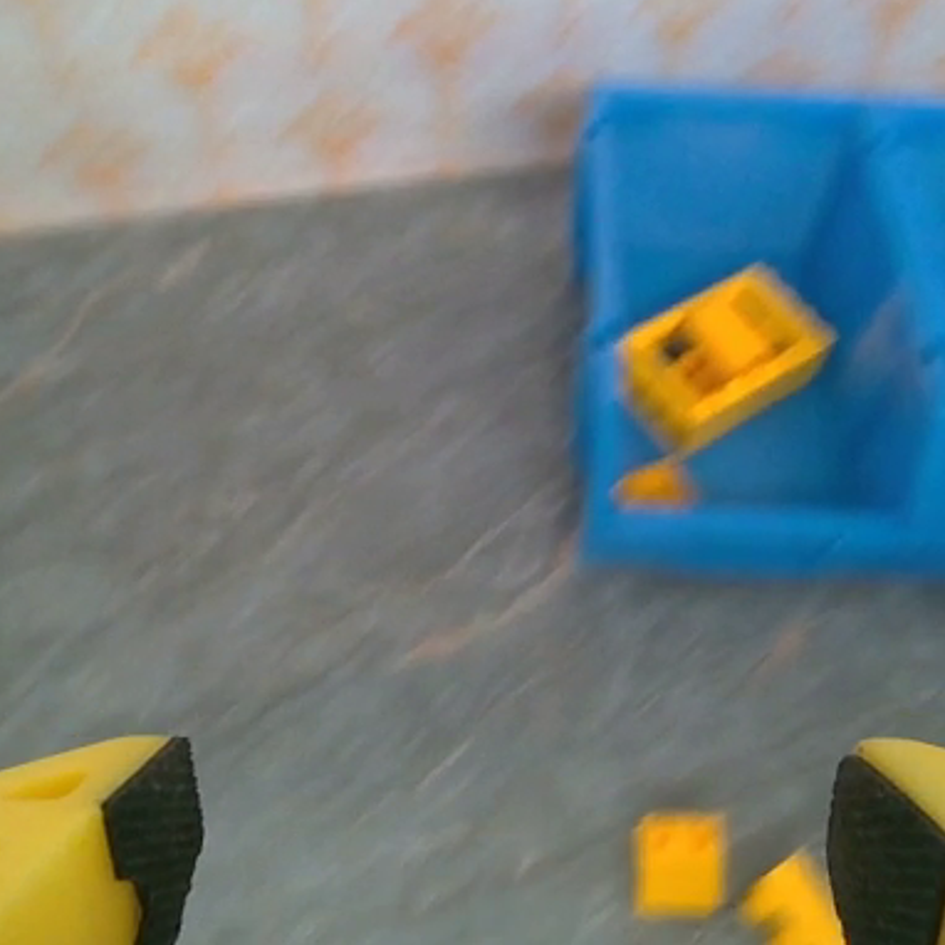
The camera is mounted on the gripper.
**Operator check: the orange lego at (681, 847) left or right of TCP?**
right

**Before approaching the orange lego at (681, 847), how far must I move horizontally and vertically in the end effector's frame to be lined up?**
right by 6.6 cm; down by 24.3 cm

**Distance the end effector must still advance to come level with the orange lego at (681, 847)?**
20.1 cm

